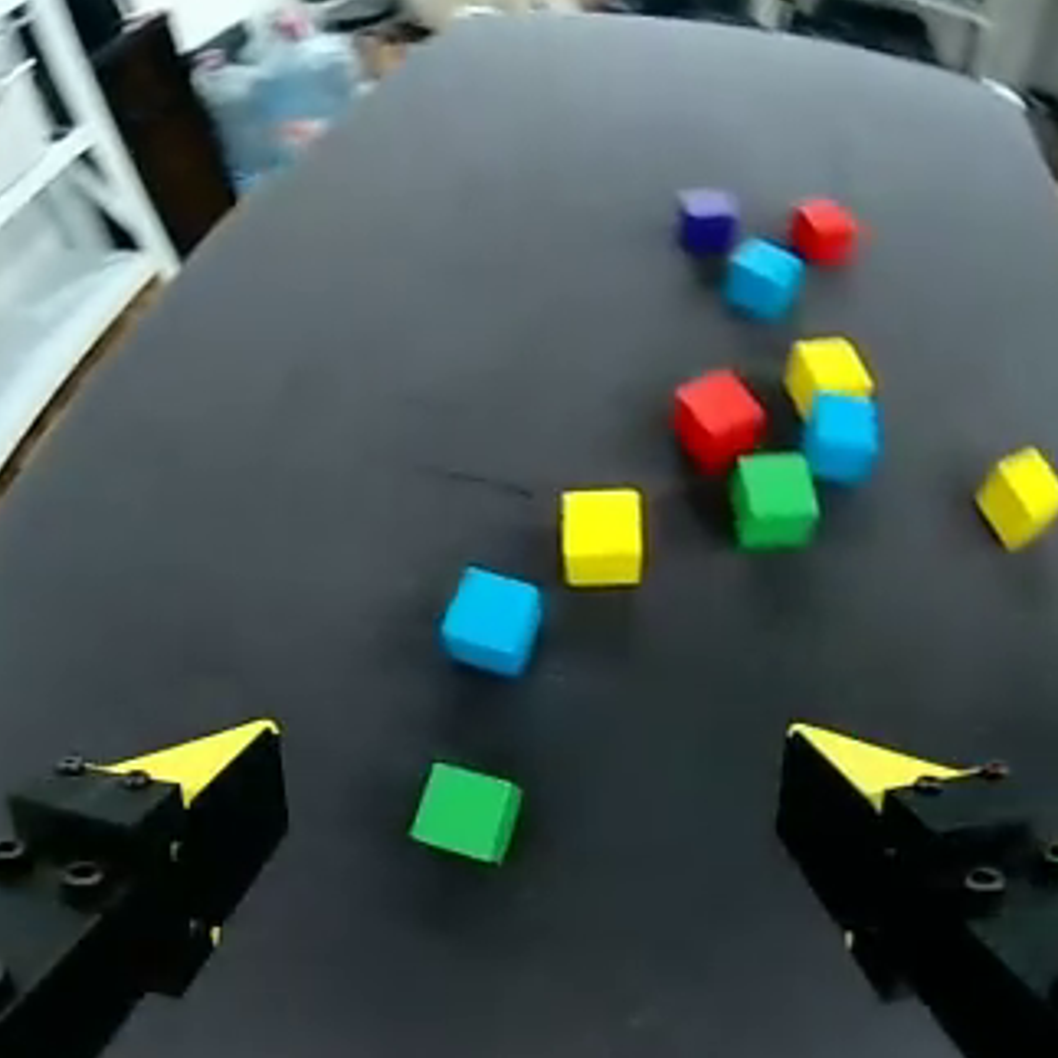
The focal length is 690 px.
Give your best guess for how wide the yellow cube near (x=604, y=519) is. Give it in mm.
The yellow cube near (x=604, y=519): about 34 millimeters.
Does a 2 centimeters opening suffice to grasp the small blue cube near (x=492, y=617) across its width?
nope
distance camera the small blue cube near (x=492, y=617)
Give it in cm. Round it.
Depth: 27 centimeters.
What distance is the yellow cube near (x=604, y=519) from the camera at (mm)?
289 millimeters or so.
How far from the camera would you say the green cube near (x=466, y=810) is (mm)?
It's 227 millimeters away.
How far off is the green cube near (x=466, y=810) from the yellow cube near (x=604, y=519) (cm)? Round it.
About 13 centimeters, straight-line.
